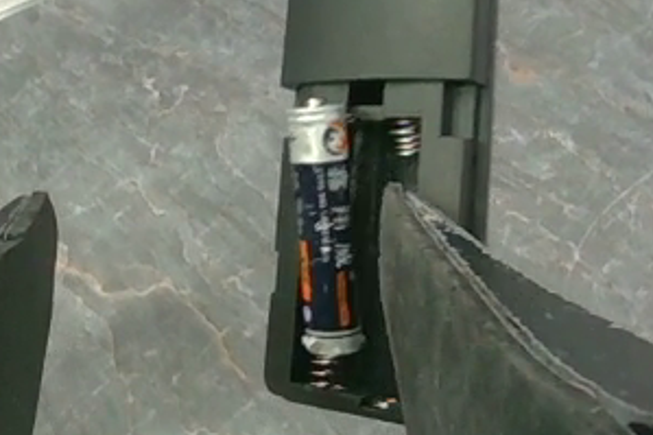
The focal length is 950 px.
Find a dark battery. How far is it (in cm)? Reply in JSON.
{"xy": [315, 123], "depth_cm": 15.9}
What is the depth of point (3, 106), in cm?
66.1
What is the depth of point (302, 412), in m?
0.491
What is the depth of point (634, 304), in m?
0.504
